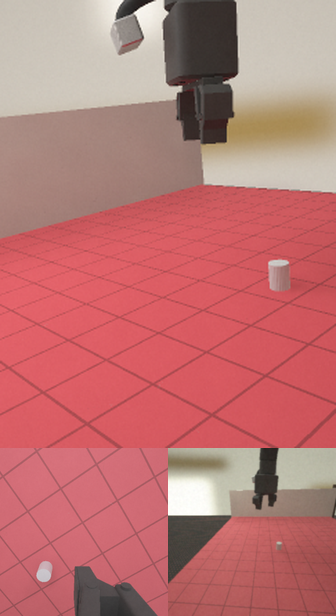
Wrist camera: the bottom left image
Operator: More than 40 centimeters between the camera and pixel (x=136, y=474)? Reply YES or NO.
Robot: NO
Operator: What distance separates the cap near (x=44, y=571) from the camera?
Robot: Close to 23.7 centimeters.
Operator: Judging from the image, how far is the cap near (x=44, y=571) from pixel (x=43, y=547)?
Robot: Around 3.7 centimeters.
Operator: In this image, is pixel (x=43, y=547) over 40 centimeters away from the camera? Reply YES or NO.
Robot: NO
Operator: What depth would a depth sensor at the camera report for pixel (x=9, y=490)?
Robot: 23.0 centimeters, roughly.
